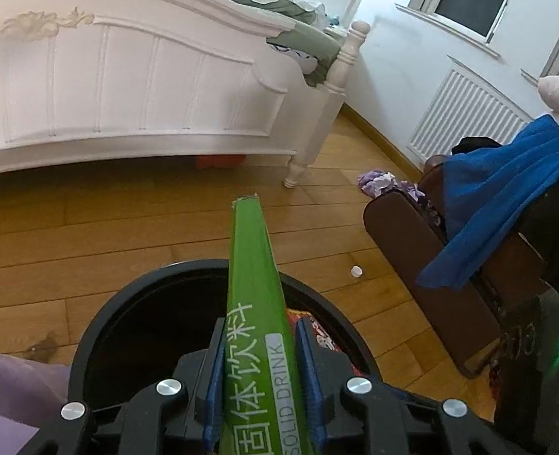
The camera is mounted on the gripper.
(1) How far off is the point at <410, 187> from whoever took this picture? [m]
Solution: 1.190
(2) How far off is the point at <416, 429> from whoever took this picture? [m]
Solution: 0.063
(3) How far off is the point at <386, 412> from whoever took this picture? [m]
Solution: 0.064
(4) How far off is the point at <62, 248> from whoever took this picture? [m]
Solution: 0.718
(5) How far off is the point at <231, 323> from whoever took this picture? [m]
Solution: 0.109
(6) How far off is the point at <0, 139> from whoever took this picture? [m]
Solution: 0.580
